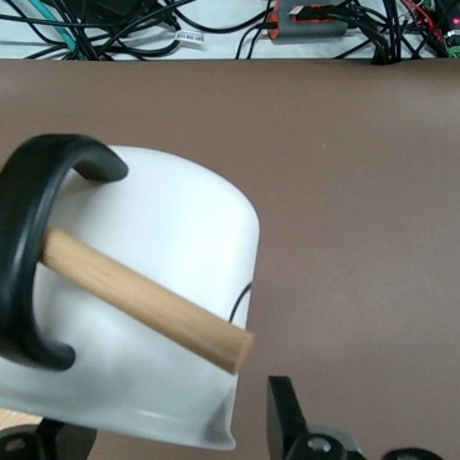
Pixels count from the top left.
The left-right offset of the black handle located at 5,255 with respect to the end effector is 2.4 cm left.
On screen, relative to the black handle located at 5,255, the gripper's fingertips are lower.
